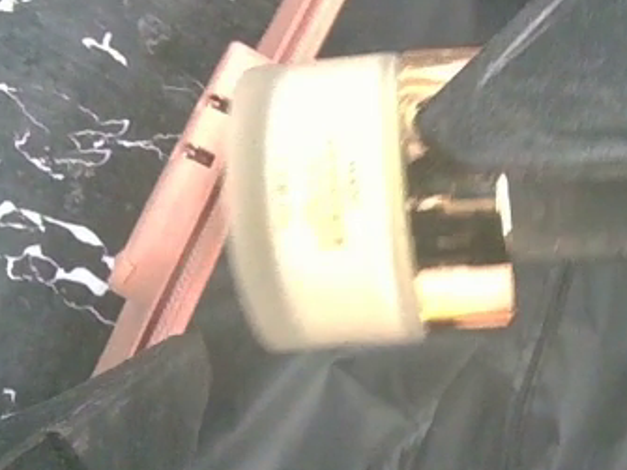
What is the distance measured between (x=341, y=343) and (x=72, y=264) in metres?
0.176

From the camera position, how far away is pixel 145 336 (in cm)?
21.0

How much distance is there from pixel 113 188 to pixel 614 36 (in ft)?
0.737

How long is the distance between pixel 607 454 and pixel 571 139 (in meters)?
0.312

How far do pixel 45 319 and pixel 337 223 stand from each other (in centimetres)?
19.1

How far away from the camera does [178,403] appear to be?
139 mm

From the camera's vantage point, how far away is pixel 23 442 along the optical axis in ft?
0.318

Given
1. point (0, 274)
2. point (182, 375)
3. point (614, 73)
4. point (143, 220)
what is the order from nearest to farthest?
point (614, 73)
point (182, 375)
point (143, 220)
point (0, 274)

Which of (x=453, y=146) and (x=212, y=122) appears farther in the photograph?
(x=212, y=122)

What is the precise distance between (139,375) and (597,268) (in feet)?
1.081

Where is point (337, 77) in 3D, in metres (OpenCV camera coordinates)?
(0.005, -0.028, 0.144)

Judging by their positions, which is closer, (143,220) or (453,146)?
(453,146)

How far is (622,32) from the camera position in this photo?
0.120m

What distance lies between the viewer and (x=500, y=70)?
12.3 cm

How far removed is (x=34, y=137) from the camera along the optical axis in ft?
0.986

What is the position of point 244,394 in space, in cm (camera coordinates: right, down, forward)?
(-2.3, 5.6, 29.3)

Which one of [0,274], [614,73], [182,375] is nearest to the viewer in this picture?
[614,73]

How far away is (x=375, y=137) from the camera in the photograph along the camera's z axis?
0.137 meters

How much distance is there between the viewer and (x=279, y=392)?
30.8 cm

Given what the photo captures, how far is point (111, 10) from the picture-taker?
1.029 feet

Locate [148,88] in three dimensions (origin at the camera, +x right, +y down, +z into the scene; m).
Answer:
(-0.060, -0.055, 0.318)

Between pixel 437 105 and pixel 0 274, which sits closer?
pixel 437 105
